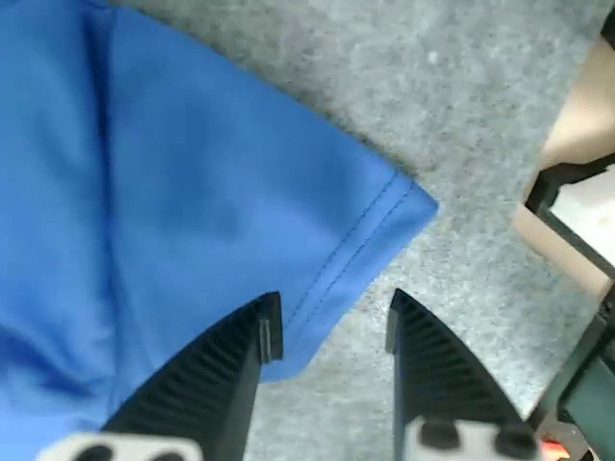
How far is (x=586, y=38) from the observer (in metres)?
0.118

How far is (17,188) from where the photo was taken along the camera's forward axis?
0.123m

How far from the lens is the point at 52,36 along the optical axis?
10.3 centimetres

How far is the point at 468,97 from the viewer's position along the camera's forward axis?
0.125 meters

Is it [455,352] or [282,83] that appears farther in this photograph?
[282,83]

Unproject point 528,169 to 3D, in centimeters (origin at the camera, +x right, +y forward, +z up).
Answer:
(7.1, 13.8, 1.9)

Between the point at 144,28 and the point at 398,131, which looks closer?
the point at 144,28

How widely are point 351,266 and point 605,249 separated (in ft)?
0.263

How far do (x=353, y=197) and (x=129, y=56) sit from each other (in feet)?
0.234

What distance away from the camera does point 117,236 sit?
0.450 ft

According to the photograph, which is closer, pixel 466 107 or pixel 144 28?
pixel 144 28

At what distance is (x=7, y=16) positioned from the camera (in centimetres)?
9.9

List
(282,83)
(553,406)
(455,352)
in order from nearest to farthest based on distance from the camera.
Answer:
(455,352) → (282,83) → (553,406)

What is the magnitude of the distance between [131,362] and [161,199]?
7.2cm

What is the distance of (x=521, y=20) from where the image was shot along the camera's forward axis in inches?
4.54

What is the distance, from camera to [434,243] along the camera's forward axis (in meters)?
0.152

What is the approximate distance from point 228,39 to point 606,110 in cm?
11.5

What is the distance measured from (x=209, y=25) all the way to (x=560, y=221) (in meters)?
0.125

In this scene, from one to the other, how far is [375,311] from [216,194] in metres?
0.077

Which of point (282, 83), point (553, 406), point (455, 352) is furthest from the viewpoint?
point (553, 406)

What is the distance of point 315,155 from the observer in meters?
0.125

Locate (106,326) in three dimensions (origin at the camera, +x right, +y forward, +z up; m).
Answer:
(-0.070, 0.153, -0.033)

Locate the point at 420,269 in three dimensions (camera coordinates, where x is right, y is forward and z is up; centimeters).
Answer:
(4.2, 15.7, -1.4)
